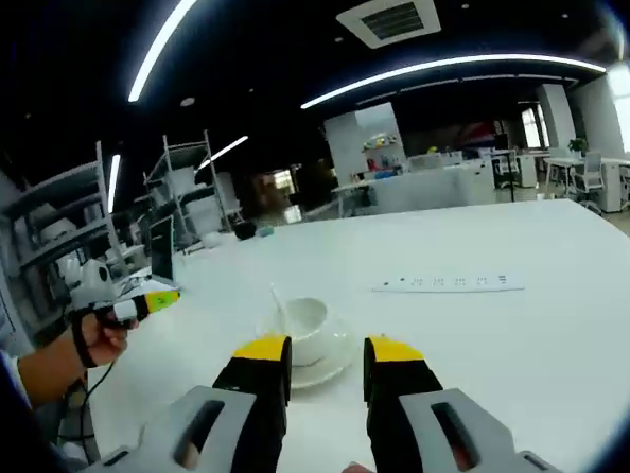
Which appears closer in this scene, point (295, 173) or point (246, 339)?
point (246, 339)

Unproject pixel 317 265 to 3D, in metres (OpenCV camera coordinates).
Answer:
(0.007, 0.080, 0.613)

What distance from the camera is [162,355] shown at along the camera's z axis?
32.2 centimetres

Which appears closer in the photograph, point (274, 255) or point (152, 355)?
point (152, 355)

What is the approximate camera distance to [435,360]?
8.27 inches

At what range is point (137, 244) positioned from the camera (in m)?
4.645

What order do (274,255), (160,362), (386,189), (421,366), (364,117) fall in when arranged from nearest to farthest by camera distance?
1. (421,366)
2. (160,362)
3. (274,255)
4. (386,189)
5. (364,117)

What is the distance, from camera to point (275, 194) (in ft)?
17.744

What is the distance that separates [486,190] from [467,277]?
9.388 feet

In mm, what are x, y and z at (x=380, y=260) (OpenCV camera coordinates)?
(161, 59, 536)

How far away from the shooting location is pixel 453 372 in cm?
18.1

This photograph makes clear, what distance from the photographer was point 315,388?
225 mm

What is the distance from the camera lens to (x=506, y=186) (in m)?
3.446

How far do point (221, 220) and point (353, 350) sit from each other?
2.808 m

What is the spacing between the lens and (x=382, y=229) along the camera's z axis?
77.5 centimetres

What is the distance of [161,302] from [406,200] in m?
1.031

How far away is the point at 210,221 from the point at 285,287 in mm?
2354

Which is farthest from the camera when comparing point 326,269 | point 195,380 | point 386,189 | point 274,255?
point 386,189

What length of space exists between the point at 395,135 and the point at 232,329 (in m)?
3.996

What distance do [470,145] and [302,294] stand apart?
210.20 inches

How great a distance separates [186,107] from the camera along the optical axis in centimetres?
255.7

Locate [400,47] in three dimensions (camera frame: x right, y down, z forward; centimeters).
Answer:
(110.6, -254.8, 203.5)
